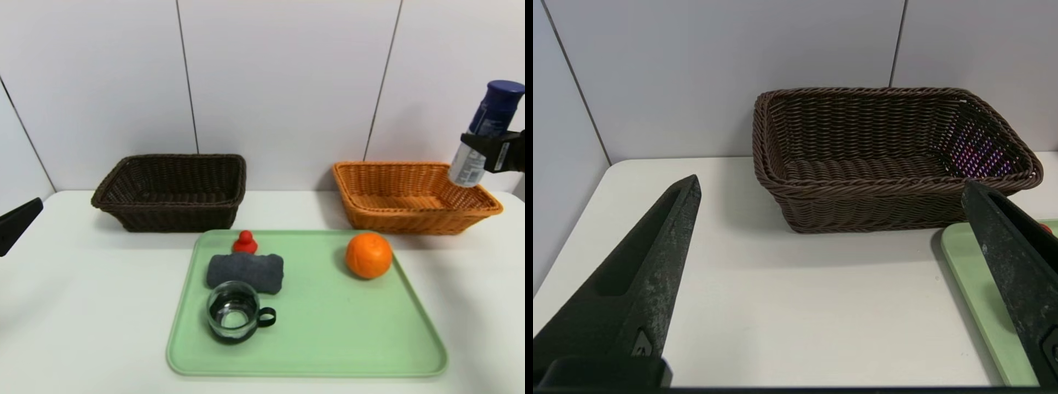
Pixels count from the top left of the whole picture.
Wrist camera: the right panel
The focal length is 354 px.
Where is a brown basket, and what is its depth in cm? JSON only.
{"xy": [891, 158], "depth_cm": 51.7}
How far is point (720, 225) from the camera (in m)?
0.42
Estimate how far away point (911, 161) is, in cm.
51.3
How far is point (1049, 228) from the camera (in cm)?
42.9
